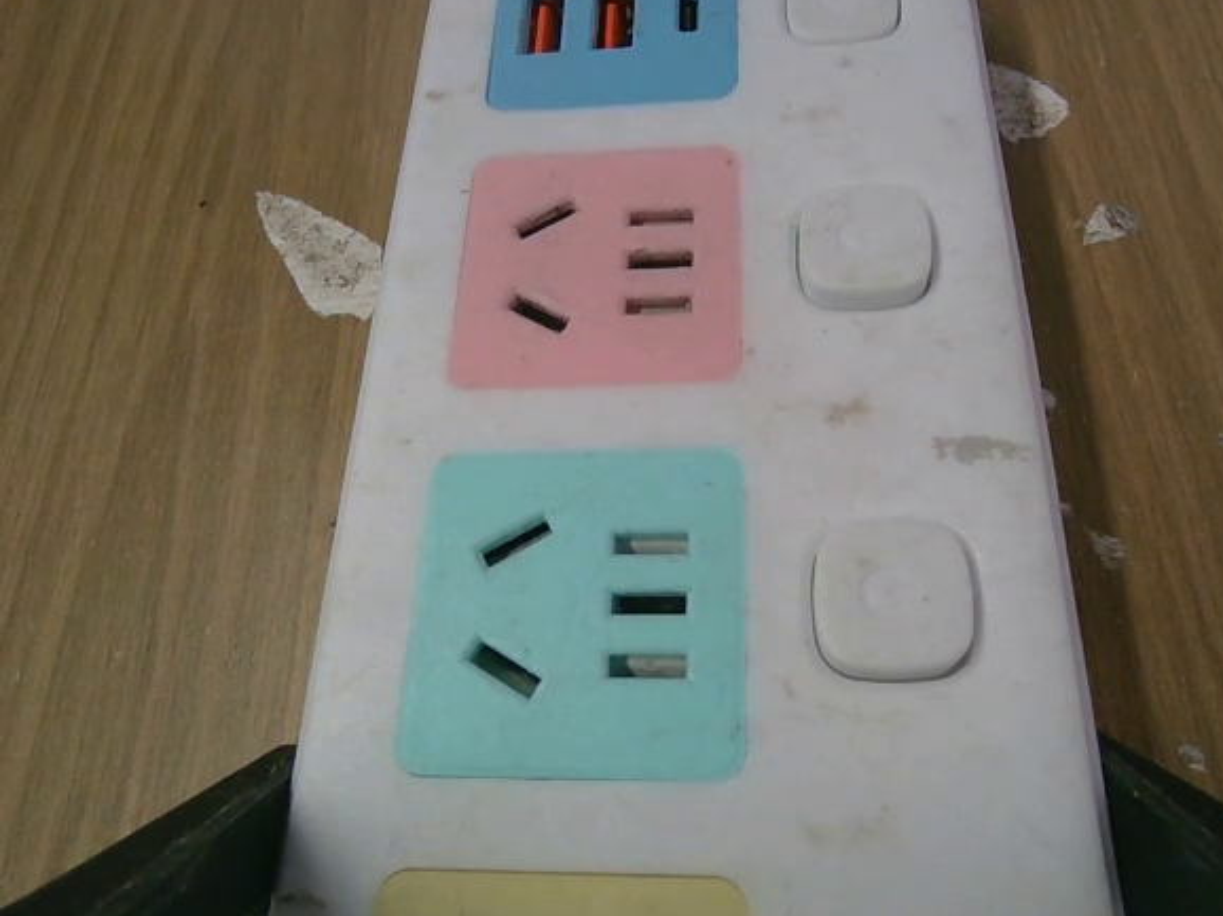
**Looking at the rounded-square white button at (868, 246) and the pink outlet square at (604, 257), which would measure shorter in length if you took a ruler to it?**
The rounded-square white button

**which way should the rounded-square white button move sideways to be horizontally centered in the image? one word please.**
Left

**Relative position in the image: is the teal outlet square at (580, 648) right or left of the rounded-square white button?**
Left

